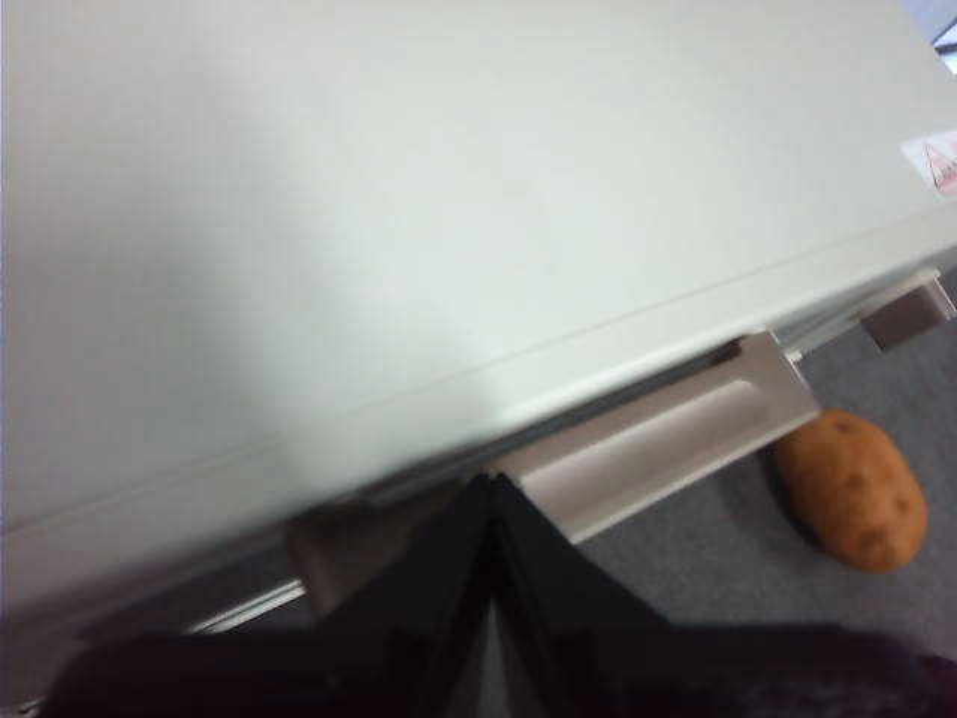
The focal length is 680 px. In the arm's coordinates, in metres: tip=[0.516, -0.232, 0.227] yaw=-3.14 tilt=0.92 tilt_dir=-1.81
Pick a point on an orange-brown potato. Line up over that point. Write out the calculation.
Orange-brown potato: at (856, 492)
Spot straight below the gripper: (495, 523)
Gap right in the image ≈ 0.250 m
Gap up in the image ≈ 0.084 m
Image right, in the arm's axes = (cos(yaw), sin(yaw)) = (cos(-3.14), sin(-3.14)) = (-1.000, -0.002)
Image up, in the arm's axes = (-sin(yaw), cos(yaw)) = (0.002, -1.000)
Move = gap right · image right + gap up · image up = 0.250 · (-1.000, -0.002) + 0.084 · (0.002, -1.000) = (-0.250, -0.085) m
Target = tip + move = (0.516, -0.232) + (-0.250, -0.085) = (0.266, -0.317) m
Length of the move = √((-0.250)² + (-0.085)²) = 0.264 m
Lined up before moving (within 0.02 m)? 0.264 ≥ 0.02, so no
